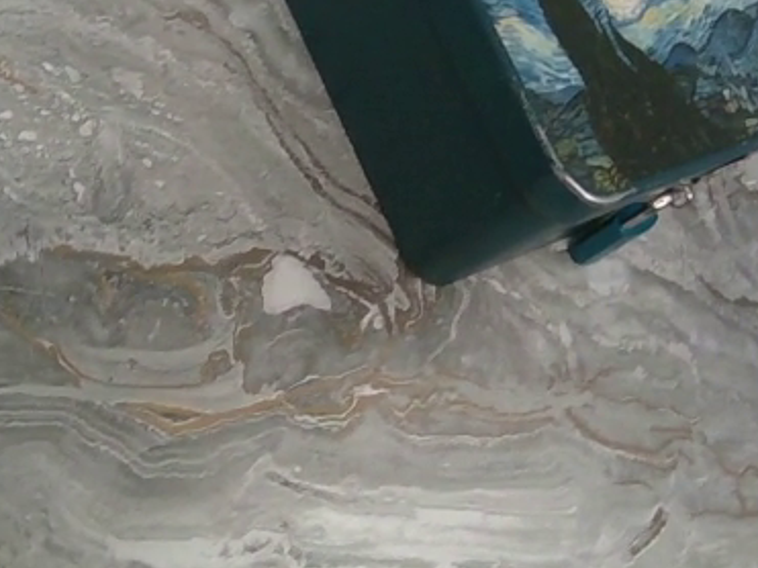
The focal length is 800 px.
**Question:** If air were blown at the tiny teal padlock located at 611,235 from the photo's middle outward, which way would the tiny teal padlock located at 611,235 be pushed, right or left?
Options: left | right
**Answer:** right

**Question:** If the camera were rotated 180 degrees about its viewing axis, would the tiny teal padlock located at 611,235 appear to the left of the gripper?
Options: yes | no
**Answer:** yes

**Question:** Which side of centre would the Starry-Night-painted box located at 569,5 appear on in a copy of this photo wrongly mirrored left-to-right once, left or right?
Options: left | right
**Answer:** left

